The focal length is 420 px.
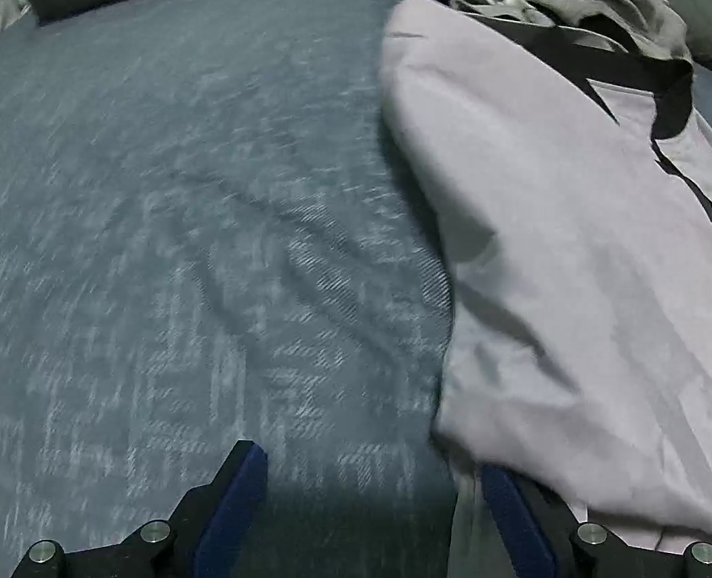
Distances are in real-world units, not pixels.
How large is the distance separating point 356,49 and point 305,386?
0.289 metres

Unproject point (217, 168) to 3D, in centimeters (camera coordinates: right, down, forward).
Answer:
(-6.8, -6.0, 19.2)

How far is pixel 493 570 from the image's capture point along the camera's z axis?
0.288 feet

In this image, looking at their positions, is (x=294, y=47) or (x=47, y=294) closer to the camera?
(x=47, y=294)

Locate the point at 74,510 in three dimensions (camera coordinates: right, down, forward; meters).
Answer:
(-0.090, 0.067, 0.095)

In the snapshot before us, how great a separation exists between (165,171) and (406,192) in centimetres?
12.1

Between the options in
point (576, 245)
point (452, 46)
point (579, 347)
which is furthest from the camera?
point (452, 46)

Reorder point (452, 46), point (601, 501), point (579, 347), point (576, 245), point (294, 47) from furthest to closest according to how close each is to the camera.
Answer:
point (294, 47) > point (452, 46) > point (576, 245) > point (579, 347) > point (601, 501)

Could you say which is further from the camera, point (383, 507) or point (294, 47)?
point (294, 47)

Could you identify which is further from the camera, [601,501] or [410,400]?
[410,400]

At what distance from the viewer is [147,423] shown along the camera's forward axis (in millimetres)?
116

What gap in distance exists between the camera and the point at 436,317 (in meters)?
0.147

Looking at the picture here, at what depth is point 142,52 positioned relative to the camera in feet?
1.019

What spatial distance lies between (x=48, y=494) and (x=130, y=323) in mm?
69

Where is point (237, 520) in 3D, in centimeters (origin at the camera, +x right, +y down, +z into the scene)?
(-2.8, 5.3, 8.3)

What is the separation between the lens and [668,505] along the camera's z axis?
0.078 m

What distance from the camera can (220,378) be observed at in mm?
127

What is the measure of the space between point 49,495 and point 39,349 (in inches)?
2.28

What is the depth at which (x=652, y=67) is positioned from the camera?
0.869 feet

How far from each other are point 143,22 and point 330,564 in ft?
1.798

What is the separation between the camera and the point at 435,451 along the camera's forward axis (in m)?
0.116

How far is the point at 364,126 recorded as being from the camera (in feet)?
0.740

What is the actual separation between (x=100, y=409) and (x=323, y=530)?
0.084 m
